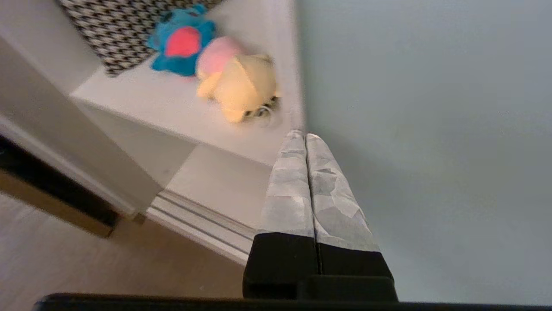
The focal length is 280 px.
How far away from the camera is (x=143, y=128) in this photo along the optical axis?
0.833 metres

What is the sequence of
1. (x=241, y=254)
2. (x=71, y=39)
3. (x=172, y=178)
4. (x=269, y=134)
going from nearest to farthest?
(x=269, y=134) < (x=71, y=39) < (x=241, y=254) < (x=172, y=178)

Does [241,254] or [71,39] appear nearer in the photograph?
[71,39]

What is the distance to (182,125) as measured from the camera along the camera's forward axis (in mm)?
519

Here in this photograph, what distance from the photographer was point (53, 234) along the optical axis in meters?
1.043

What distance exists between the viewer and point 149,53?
63.5 cm

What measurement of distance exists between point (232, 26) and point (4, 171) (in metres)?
0.660

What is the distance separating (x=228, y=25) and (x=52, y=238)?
1.035m

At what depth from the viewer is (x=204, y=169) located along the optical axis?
104.5 cm

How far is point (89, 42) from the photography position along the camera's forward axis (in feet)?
1.860

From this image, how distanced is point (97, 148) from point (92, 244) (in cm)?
48.3

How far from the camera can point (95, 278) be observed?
0.935 metres

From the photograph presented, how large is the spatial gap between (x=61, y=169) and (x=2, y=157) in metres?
0.148

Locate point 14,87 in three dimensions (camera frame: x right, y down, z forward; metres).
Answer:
(-0.522, -0.137, 0.541)

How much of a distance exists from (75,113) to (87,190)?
0.412 m

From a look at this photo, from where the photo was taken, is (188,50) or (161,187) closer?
(188,50)

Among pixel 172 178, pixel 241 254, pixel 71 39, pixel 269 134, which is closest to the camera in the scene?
pixel 269 134

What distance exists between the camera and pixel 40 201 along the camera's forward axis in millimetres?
751

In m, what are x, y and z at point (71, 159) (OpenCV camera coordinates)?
(-0.514, 0.008, 0.682)

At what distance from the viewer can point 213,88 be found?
0.498m

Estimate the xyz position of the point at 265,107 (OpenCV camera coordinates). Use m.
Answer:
(-0.021, -0.086, 0.485)

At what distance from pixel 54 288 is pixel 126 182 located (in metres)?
0.470

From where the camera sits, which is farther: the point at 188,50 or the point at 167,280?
the point at 167,280
